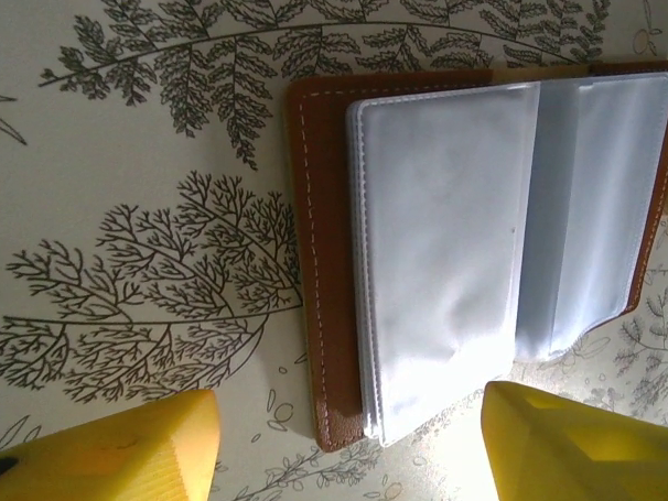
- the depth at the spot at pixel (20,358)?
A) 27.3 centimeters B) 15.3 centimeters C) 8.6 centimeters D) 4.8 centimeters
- C
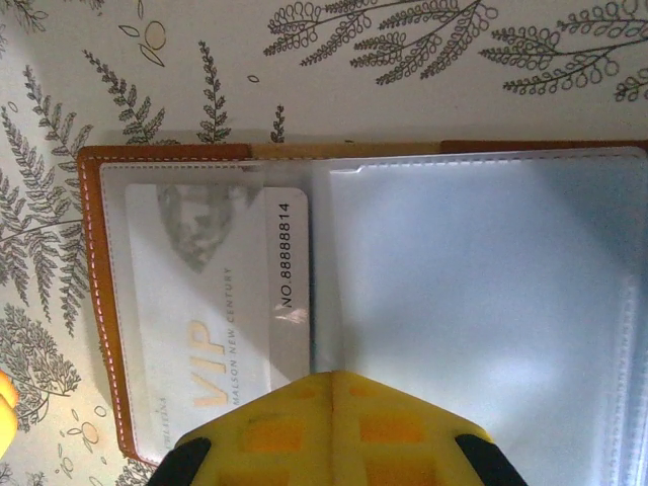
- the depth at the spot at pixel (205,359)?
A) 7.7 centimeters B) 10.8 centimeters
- B
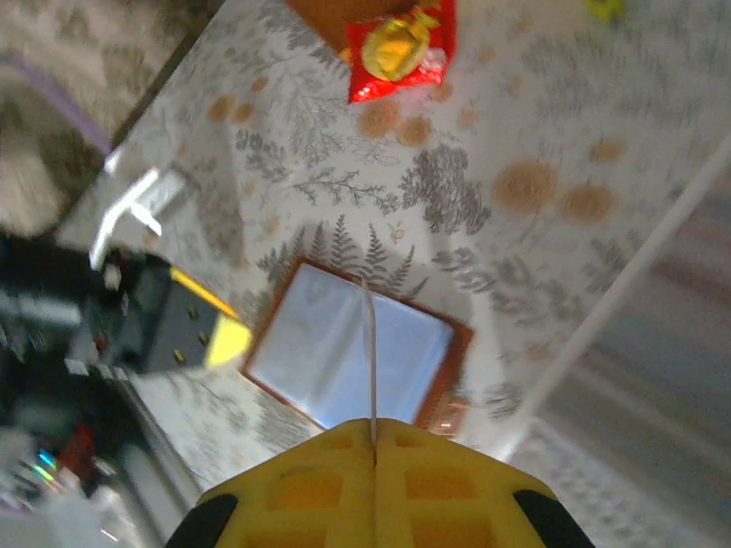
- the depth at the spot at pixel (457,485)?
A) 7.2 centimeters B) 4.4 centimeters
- A
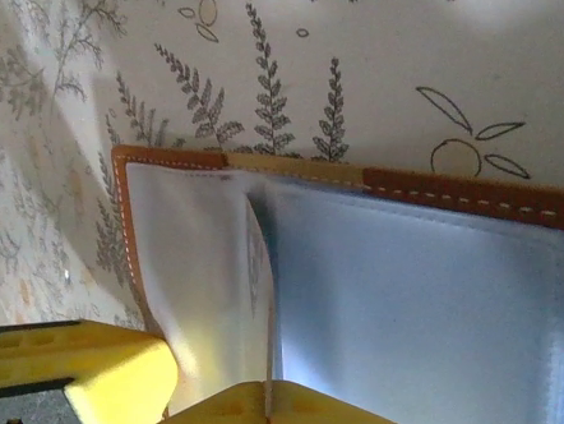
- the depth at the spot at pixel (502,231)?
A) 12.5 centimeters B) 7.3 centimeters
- B
